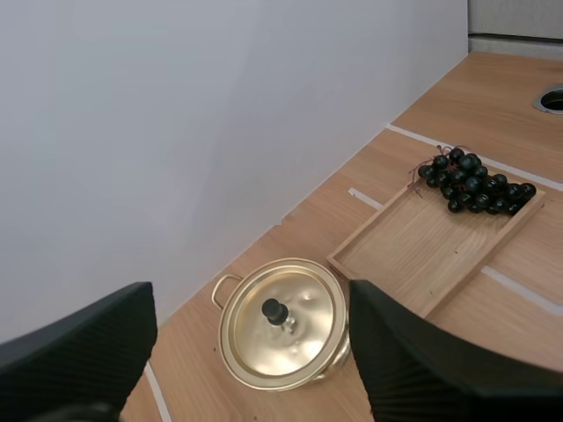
> distance camera the point at 155,139
(Unit: cm) Tell me briefly.
Roughly 43.3 cm from the viewpoint.
> Is the point at 54,263 less than 93 cm from the camera?
Yes.
> Along the viewing direction, how far away is the point at 145,235? (Unit: cm) Tell me briefly.
Roughly 49.0 cm.
> the point at 520,234 further than 67 cm from cam
No.
> How far off is the point at 145,235 from the point at 520,300? (Unit: cm) Tell me briefly.
Somewhere around 49.1 cm.
> how far past the point at 520,300 is the point at 173,229, depth-wise
(Unit: cm) Tell me briefly.
11.5 cm farther.
> The point at 520,234 to the point at 19,303, how far? (Unit: cm) Tell me briefly.
Close to 65.4 cm.
> depth of the point at 19,303
(Unit: cm) Tell me briefly.
The point at 19,303 sits about 43.1 cm away.
